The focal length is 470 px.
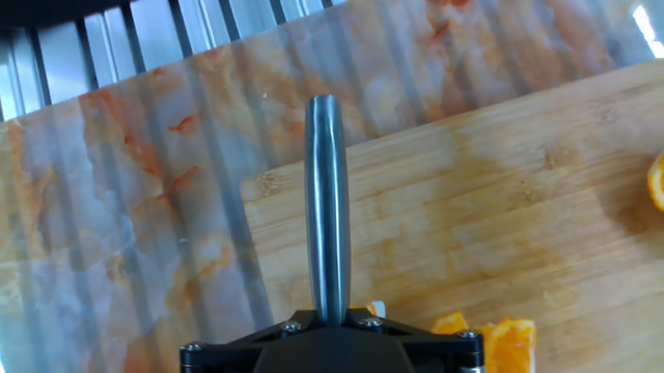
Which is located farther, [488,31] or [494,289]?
[488,31]

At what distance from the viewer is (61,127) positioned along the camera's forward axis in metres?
0.379

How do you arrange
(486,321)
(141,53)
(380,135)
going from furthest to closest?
1. (141,53)
2. (380,135)
3. (486,321)

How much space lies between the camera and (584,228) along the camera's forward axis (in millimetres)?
326

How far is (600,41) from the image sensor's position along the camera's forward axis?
36.9 centimetres

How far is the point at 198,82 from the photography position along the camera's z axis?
1.248ft

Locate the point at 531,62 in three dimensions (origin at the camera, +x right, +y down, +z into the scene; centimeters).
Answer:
(15.3, -10.3, 36.9)

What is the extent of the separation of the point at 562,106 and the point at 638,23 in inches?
4.15

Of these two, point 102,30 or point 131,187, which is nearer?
point 131,187

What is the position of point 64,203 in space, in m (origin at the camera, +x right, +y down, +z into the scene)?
(-0.211, 0.008, 0.366)

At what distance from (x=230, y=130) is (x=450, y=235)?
18.7cm

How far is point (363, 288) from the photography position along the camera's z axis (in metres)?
0.325

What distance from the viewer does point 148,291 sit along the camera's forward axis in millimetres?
350

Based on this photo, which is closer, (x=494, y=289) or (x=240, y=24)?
(x=494, y=289)

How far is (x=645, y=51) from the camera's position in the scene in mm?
366

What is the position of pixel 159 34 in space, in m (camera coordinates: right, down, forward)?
(-0.148, -0.133, 0.393)

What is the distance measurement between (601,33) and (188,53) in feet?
1.088

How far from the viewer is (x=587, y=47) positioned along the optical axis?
36.9cm

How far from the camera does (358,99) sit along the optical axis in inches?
14.60

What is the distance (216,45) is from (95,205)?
160mm

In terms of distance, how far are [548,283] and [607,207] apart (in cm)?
6.9

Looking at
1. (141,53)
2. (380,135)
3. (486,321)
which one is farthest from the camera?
(141,53)

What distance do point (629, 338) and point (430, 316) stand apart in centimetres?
13.0
